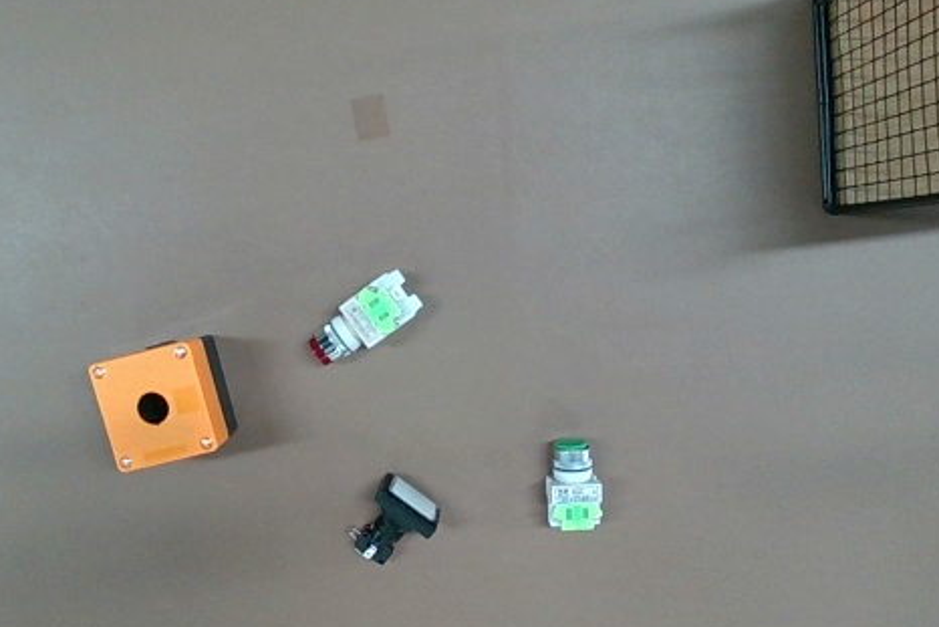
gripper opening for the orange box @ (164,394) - 8.5 centimetres
